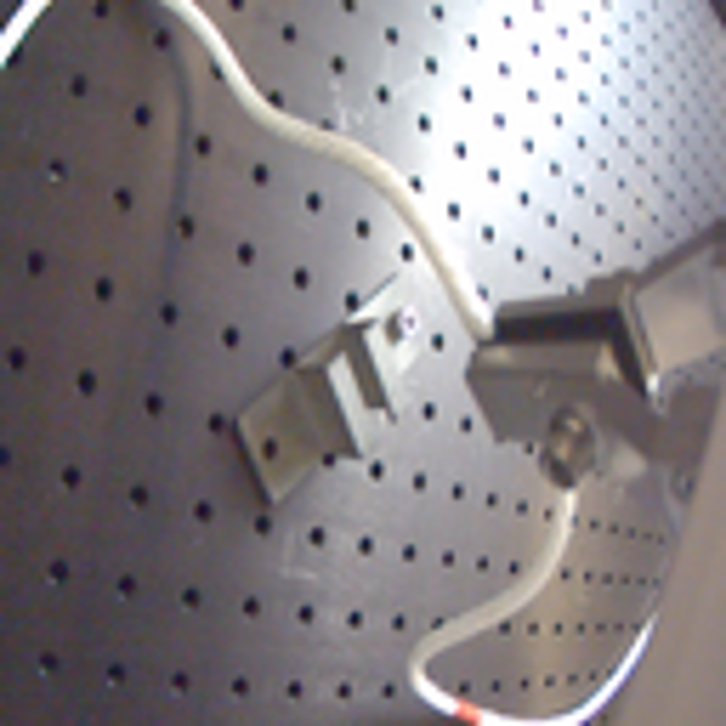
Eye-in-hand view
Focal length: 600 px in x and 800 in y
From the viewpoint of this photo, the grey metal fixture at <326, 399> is 213 mm away.
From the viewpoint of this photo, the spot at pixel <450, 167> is 275 mm away.
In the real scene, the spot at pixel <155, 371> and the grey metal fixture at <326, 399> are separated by 61 mm, point to point.
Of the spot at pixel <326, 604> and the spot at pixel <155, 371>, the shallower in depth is the spot at pixel <155, 371>.
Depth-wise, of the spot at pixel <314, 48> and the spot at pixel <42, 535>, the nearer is the spot at pixel <42, 535>.
